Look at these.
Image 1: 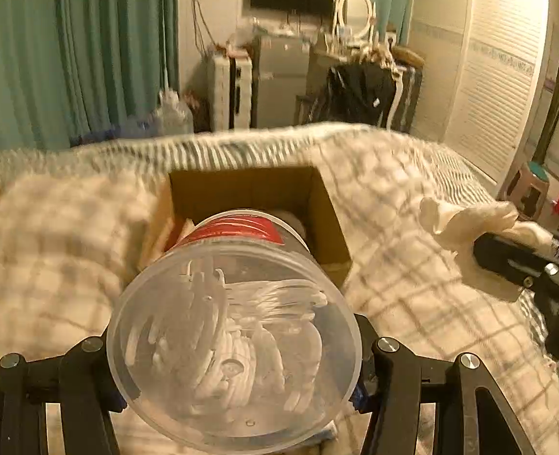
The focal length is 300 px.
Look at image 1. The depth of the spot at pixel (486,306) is 27 centimetres.
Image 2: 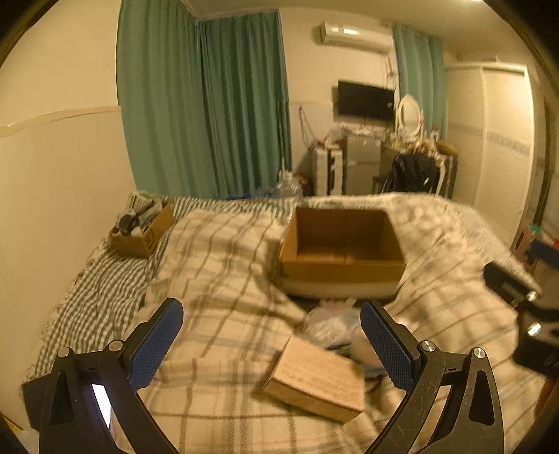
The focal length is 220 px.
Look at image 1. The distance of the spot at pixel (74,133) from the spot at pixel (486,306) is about 258 centimetres.
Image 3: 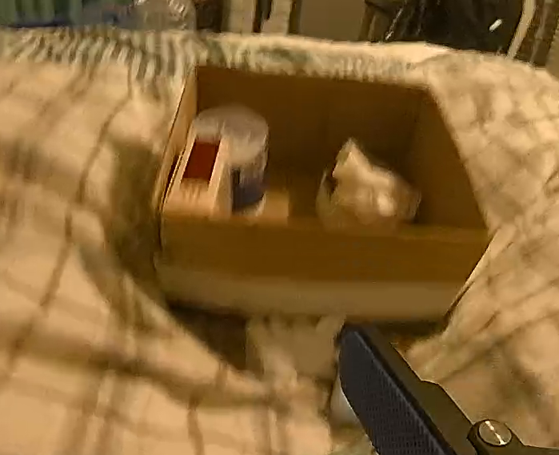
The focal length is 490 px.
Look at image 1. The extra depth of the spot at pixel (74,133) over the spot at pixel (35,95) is 70 centimetres.
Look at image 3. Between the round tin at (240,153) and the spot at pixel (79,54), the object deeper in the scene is the spot at pixel (79,54).
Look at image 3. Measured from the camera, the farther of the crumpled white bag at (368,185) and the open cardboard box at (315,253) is the crumpled white bag.
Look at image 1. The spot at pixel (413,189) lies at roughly 48 centimetres from the camera.
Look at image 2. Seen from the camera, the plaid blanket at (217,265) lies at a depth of 43 centimetres.
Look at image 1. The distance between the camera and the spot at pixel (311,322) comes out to 8 centimetres.
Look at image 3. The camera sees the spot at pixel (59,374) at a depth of 22 centimetres.
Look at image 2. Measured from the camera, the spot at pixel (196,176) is 185 centimetres away.
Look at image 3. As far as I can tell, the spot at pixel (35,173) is 33 centimetres from the camera.
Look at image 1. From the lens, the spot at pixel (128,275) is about 32 centimetres away.
